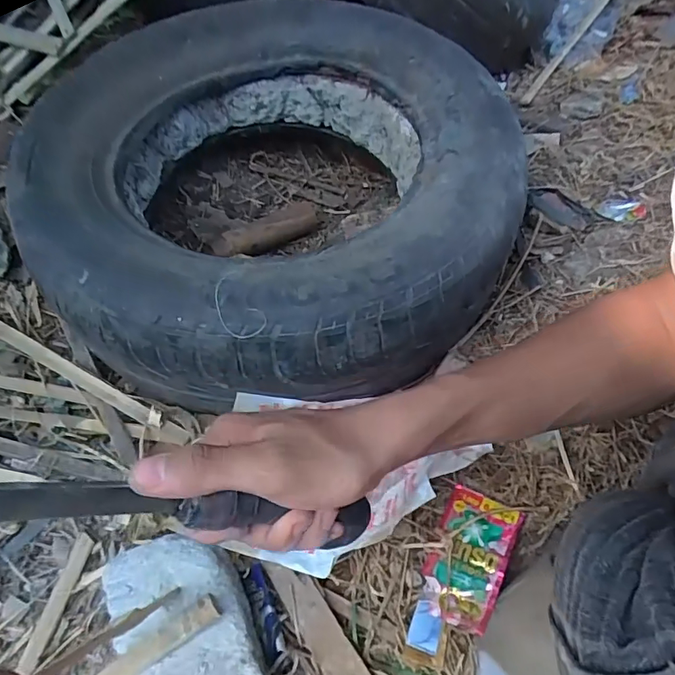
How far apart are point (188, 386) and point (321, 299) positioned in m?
0.166

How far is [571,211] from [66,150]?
2.260ft

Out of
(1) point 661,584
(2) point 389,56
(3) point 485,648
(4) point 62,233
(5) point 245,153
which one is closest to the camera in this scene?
(1) point 661,584

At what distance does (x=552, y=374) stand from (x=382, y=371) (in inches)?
8.65

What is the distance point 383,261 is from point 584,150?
551 millimetres

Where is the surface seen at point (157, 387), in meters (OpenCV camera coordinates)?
(-0.190, 0.052, 0.505)

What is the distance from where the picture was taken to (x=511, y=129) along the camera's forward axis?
53.2cm

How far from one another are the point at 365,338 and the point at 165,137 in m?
0.485

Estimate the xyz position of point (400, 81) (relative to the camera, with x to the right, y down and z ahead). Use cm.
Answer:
(8.4, -34.0, 64.2)

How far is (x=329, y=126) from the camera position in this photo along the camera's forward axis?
789 millimetres

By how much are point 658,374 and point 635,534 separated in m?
0.209

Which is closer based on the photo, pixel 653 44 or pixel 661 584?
pixel 661 584

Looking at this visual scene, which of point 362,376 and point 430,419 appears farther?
point 362,376

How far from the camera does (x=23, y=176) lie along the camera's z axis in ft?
1.702

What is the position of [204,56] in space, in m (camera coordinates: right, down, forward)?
(-0.196, -0.415, 0.711)

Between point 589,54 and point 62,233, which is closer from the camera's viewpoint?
point 62,233

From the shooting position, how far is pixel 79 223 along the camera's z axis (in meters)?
0.488

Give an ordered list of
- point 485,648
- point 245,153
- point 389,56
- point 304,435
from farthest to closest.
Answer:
point 245,153 > point 389,56 > point 485,648 > point 304,435

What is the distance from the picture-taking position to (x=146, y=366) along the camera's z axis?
472mm

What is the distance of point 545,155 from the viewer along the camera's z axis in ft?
2.688

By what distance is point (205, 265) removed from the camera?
0.465m

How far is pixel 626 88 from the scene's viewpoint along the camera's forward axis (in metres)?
0.896

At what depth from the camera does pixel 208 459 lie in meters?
0.216
